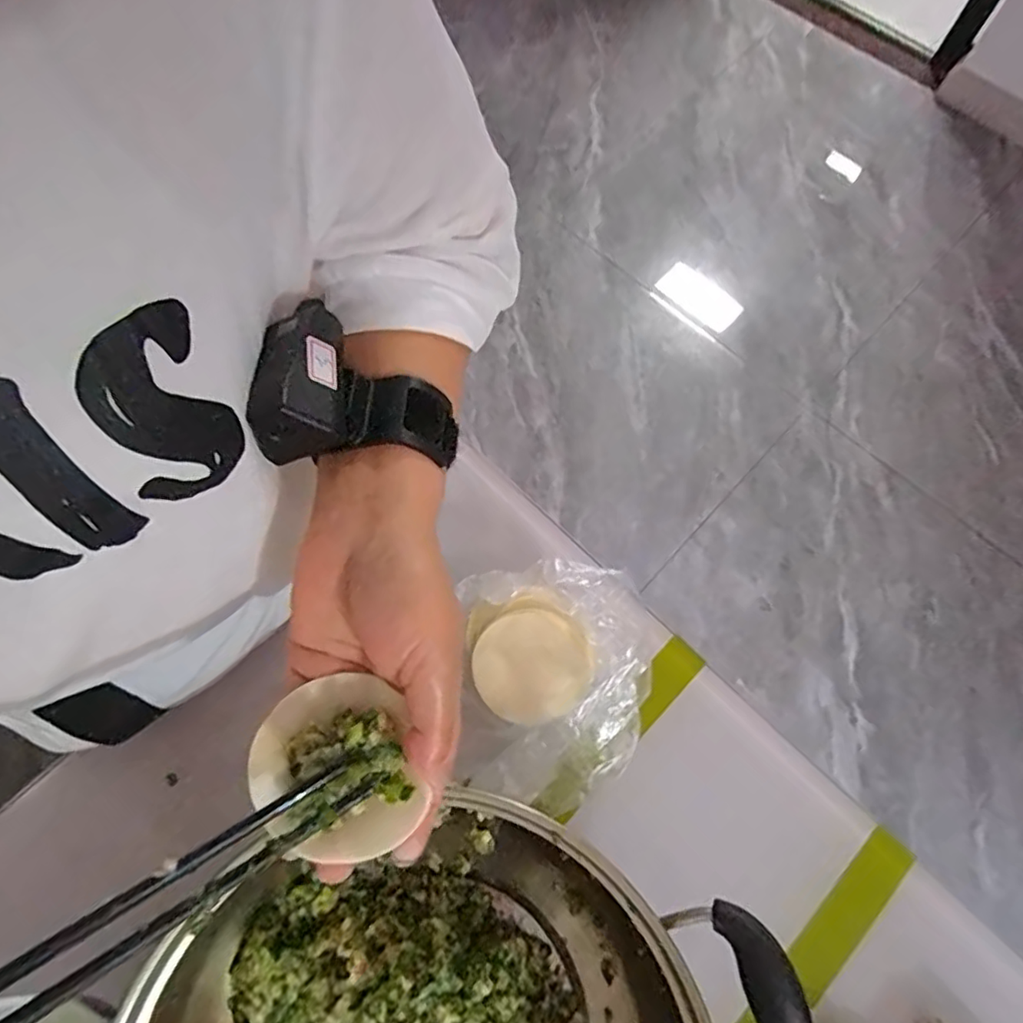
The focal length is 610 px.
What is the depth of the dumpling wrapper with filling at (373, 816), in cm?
24.9
